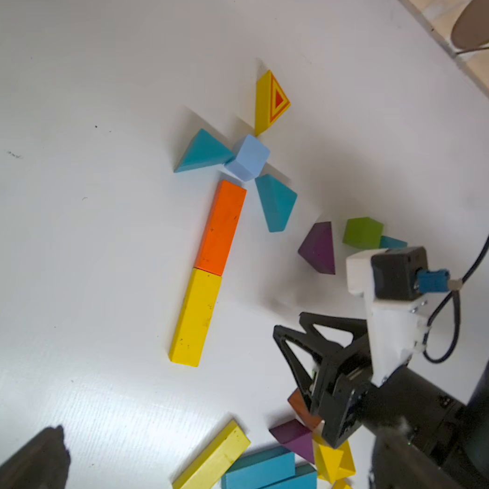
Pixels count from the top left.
1. In the left-right direction, how far is the green cube from the fingers in m? Roughly is fine. Answer in a sentence.
To be in line with the green cube, the fingertips should slide 0.17 metres to the right.
2. How far is the green cube beyond where the jaws currently end, along the gripper axis in m? Roughly is fine. Answer in a sentence.
The axial distance from the jaws to the green cube is 0.29 metres.
3. What left-right and up-down translation of the end effector aligns it with the teal block seen at <259, 469>, leaving depth alone in m? Roughly is fine. Answer in a sentence.
In the plane perpendicular to the gripper's axis, the tool must move to align with the teal block seen at <259, 469> by 0.04 metres to the right and 0.26 metres down.
4. Relative to the gripper, how far over to the left or right is the yellow bar seen at <227, 446> in m? Roughly is fine. Answer in a sentence.
The side-to-side move that centers the gripper on the yellow bar seen at <227, 446> is 0.01 metres to the right.
5. Along the gripper frame's vertical axis, how far is the yellow bar seen at <227, 446> from where the gripper points in m? Roughly is fine. Answer in a sentence.
In the wrist view, the vertical jog that puts the tool tip in line with the yellow bar seen at <227, 446> is 0.22 metres down.
